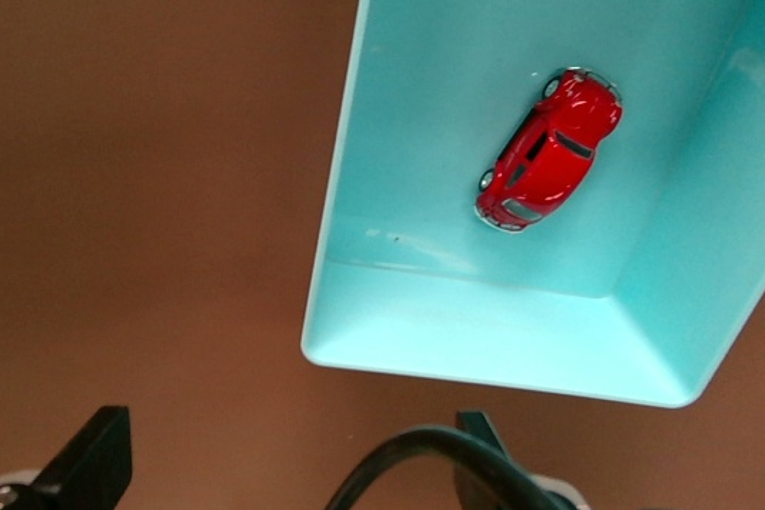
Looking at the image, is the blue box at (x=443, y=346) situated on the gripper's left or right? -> Right.
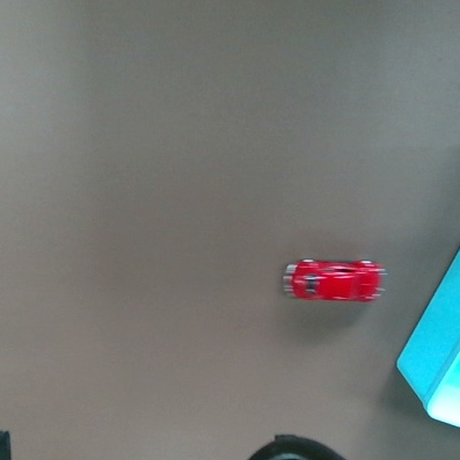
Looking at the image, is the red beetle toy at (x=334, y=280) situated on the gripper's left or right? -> Right.
